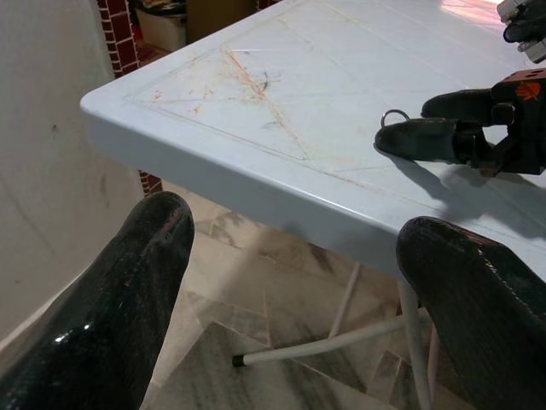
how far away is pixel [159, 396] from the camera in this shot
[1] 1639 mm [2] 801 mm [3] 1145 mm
2
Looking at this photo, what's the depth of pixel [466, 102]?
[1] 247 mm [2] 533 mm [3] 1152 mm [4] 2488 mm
1
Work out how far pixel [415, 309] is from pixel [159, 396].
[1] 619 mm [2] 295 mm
1
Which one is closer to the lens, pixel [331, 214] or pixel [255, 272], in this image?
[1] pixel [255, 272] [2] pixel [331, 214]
2
